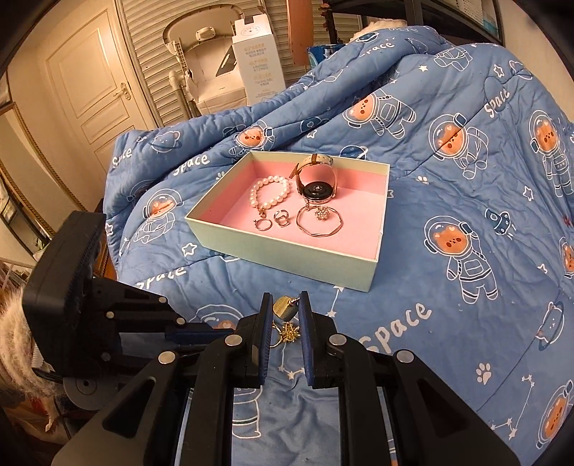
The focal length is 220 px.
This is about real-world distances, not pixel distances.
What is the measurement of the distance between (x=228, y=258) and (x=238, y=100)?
110.8cm

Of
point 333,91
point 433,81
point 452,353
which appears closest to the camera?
point 452,353

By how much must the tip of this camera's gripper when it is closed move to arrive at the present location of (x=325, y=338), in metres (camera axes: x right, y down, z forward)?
(0.015, 0.003, -0.046)

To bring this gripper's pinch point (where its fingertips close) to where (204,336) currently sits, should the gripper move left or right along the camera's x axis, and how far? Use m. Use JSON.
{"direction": "left", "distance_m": 0.067}

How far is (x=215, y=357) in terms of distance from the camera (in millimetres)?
67

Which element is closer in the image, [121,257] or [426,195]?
[426,195]

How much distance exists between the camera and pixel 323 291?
19.6 centimetres

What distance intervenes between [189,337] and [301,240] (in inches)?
5.95

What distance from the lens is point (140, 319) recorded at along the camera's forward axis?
137 millimetres

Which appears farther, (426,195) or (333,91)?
(333,91)

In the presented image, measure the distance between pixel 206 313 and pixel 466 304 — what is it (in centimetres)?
25.0

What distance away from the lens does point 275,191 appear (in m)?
0.303

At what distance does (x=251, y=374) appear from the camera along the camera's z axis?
6.5cm

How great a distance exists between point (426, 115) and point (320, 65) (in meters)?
0.264

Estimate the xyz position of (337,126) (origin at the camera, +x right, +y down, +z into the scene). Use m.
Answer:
(0.082, -0.185, 0.313)

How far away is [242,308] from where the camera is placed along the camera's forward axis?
0.197 meters

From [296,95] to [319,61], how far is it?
0.189 metres

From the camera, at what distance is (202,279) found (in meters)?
0.223

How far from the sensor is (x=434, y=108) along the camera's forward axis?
0.219m

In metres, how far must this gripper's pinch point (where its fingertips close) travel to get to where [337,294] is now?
0.077

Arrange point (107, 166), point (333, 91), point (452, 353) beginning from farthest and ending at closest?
point (107, 166), point (333, 91), point (452, 353)

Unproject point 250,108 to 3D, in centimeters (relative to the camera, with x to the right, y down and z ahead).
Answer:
(-6.8, -25.3, 35.7)

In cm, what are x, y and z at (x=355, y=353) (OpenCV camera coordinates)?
(2.5, 4.1, 6.9)

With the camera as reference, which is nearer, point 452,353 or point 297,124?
point 452,353

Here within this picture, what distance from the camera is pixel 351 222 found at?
24.6cm

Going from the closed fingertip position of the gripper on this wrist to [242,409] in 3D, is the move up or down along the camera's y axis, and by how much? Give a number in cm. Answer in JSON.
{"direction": "down", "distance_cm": 9.5}

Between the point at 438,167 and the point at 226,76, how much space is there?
129.0cm
